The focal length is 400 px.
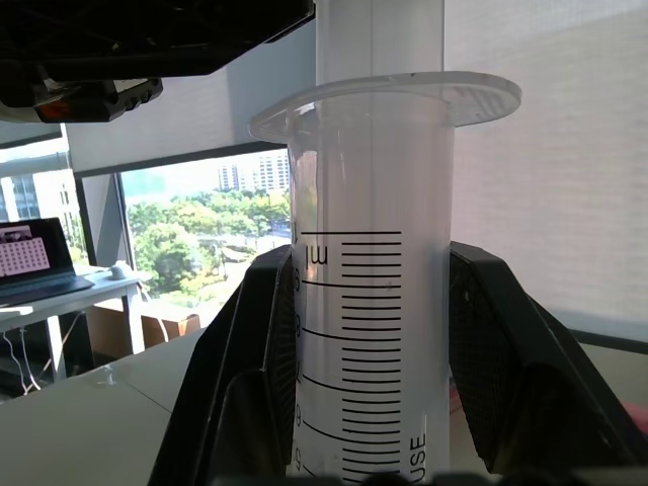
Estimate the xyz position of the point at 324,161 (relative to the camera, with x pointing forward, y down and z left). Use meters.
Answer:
(0.085, -0.017, -0.001)

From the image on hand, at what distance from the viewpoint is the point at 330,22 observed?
0.086m

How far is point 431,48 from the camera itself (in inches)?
3.31

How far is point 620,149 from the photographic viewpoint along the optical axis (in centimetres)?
47.5

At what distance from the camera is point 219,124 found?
799 mm

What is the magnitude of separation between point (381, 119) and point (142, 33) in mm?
55

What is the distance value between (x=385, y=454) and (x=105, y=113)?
13.3 centimetres

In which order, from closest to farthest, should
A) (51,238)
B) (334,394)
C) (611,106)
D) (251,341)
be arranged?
1. (251,341)
2. (334,394)
3. (611,106)
4. (51,238)

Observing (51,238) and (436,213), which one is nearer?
(436,213)

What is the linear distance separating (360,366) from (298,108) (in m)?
0.057

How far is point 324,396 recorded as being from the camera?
8.7 centimetres

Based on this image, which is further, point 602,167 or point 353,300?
point 602,167

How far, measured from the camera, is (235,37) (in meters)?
0.090

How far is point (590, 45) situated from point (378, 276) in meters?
0.563

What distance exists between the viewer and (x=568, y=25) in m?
0.487

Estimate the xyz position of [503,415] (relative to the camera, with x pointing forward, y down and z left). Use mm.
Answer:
(64, 28, -30)

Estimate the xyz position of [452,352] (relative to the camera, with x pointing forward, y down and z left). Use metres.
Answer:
(0.091, 0.025, -0.030)

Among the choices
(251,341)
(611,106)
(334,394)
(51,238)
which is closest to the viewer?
(251,341)

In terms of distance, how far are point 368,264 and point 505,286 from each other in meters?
0.026

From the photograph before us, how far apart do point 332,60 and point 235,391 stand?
2.73 inches

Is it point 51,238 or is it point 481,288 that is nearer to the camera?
point 481,288

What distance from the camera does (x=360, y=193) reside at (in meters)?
0.081

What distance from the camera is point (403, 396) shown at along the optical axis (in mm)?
84
